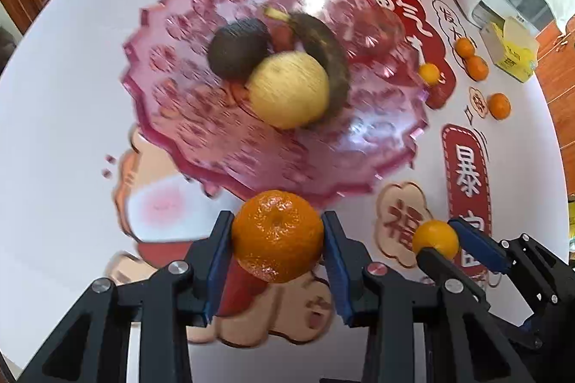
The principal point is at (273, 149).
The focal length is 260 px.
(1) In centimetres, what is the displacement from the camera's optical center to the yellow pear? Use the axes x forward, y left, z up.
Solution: (19.3, -1.1, 4.7)
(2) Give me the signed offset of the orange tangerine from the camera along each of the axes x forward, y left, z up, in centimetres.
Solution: (9.8, -0.1, -3.1)
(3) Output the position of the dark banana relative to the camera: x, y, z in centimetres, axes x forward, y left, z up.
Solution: (24.8, -5.9, 9.9)
